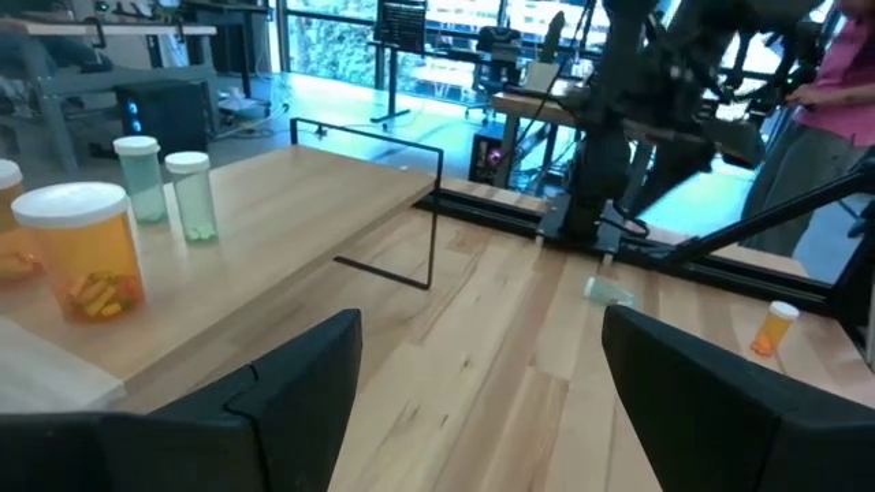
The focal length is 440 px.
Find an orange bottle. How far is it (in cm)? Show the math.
Pixel: (782, 316)
Opposite edges: (763, 354), (788, 304)
Size in the image = sqrt((788 - 763)^2 + (354 - 304)^2) = 56 px
Real size: about 6.5 cm
Distance = focal length * real size / size in the image = 440 * 6.5 / 56 = 51.1 cm
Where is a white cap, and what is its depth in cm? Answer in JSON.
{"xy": [74, 205], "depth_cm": 21.4}
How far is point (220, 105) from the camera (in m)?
3.69
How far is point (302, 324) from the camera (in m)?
0.48
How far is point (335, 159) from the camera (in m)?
0.52
